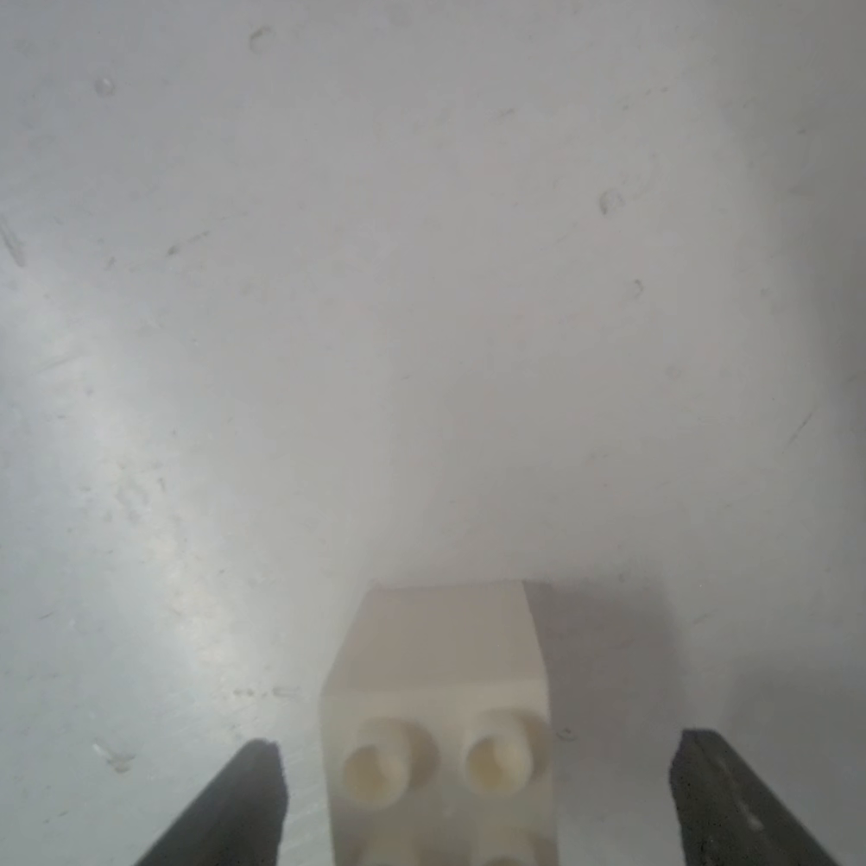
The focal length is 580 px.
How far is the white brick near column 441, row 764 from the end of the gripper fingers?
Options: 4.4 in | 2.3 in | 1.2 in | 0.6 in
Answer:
0.6 in
